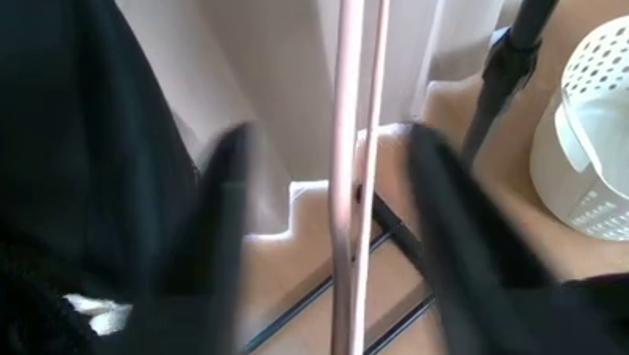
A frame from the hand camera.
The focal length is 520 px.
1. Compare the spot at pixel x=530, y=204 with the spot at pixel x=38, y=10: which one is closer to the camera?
the spot at pixel x=38, y=10
